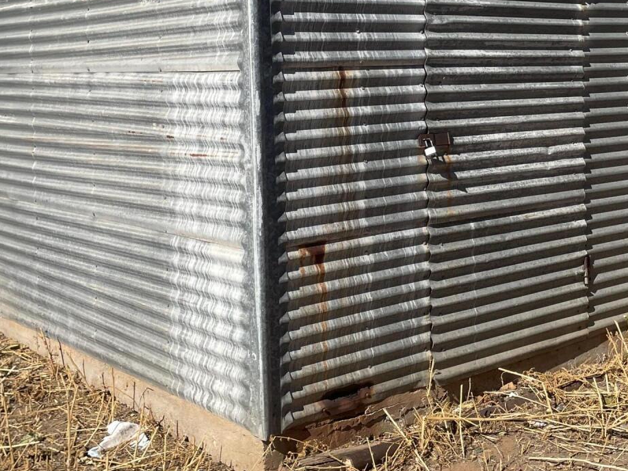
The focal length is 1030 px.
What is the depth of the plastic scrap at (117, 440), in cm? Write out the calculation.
Edge pixels: (87, 450), (150, 440)
Actual size ≈ 23.3 cm
Size in the image = √((150 − 87)² + (450 − 440)²) = 64 px
Distance = focal length × actual size ÷ size in the image = 1030 × 23.3 ÷ 64 = 375.0 cm
